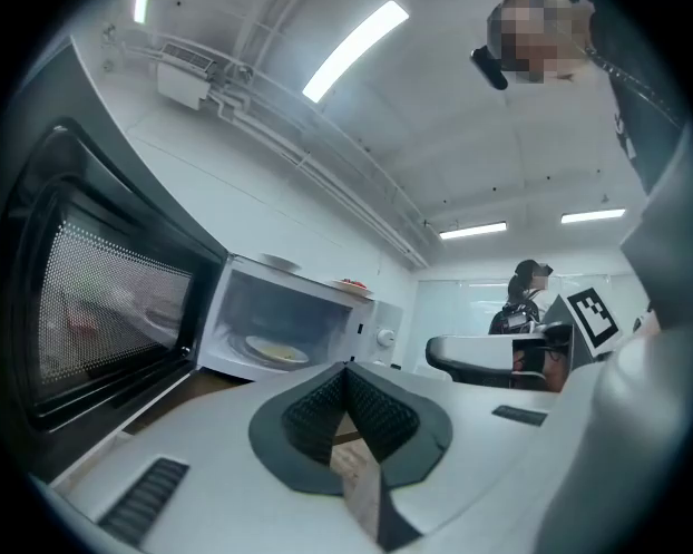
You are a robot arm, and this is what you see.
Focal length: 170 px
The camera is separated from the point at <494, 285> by 2.75 m.
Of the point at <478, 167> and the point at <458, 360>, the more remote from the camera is the point at <478, 167>.
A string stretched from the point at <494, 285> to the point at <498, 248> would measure 0.91 m.
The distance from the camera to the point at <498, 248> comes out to 2.92 m.
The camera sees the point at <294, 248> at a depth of 2.38 m.
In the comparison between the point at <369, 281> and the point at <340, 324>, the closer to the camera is the point at <340, 324>.
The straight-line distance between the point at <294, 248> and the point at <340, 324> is 2.17 m.
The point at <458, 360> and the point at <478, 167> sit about 3.46 m from each other.
